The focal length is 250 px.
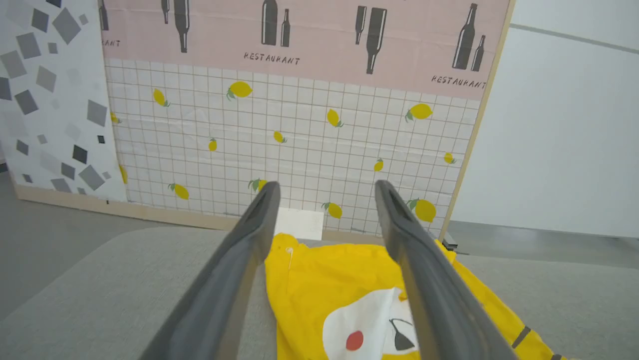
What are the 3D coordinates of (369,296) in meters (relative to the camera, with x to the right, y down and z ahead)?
(0.059, 0.144, 0.276)

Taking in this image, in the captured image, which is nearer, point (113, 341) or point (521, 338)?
point (113, 341)

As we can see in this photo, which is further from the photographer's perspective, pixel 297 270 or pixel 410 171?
pixel 410 171

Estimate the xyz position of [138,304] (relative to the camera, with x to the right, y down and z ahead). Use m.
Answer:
(-0.199, 0.148, 0.261)

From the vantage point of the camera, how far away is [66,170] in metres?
0.92

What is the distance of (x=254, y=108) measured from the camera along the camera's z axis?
802 millimetres

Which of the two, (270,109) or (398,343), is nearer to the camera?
(398,343)

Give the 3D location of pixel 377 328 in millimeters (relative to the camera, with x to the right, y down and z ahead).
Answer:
(60, 158, 241)

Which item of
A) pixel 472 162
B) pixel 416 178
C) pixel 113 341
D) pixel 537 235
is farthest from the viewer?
pixel 537 235

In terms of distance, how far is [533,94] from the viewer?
91.2cm

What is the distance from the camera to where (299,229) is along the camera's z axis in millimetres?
808

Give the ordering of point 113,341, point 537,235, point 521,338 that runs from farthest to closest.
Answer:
point 537,235, point 521,338, point 113,341

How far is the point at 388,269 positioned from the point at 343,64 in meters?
0.61

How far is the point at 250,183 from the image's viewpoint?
0.90 metres

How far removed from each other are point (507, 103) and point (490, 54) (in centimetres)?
31.4

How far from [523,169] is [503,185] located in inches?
4.04

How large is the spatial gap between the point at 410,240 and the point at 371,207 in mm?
854

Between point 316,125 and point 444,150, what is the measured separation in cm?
44.0

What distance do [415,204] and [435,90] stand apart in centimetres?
39.6

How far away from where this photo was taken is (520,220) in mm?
1094

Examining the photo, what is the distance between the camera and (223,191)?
91.5cm

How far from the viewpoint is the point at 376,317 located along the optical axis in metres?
0.25

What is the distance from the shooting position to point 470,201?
1070 mm
